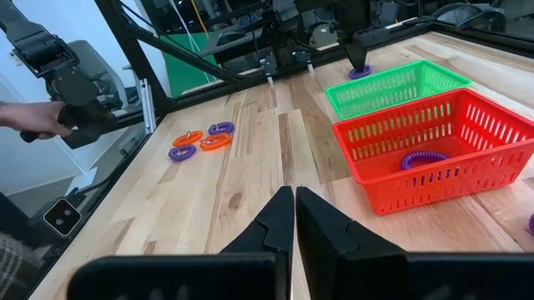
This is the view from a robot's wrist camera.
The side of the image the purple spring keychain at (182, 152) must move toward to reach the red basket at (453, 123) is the right.
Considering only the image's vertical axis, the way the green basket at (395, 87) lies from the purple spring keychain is up.
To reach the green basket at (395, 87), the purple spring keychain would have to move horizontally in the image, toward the right.
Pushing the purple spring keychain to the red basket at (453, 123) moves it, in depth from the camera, closer
